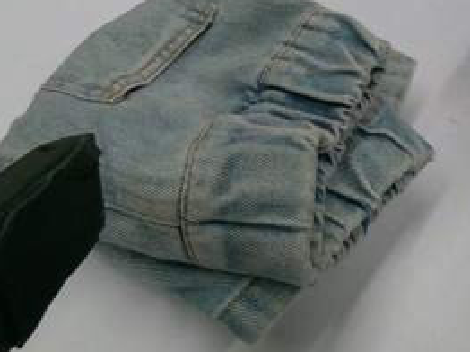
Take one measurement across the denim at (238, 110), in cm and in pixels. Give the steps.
Real size ≈ 15.0 cm
Opposite edges: (141, 270), (306, 0)
Size in the image = √((306 − 141)² + (270 − 0)²) = 316 px
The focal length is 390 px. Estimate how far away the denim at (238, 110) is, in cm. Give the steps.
Distance = focal length × real size / size in the image = 390 × 15.0 / 316 = 18.5 cm
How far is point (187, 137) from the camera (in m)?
0.150
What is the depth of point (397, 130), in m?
0.180
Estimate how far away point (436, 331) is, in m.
0.169
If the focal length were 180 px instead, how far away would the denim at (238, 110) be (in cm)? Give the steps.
Distance = focal length × real size / size in the image = 180 × 15.0 / 316 = 8.5 cm
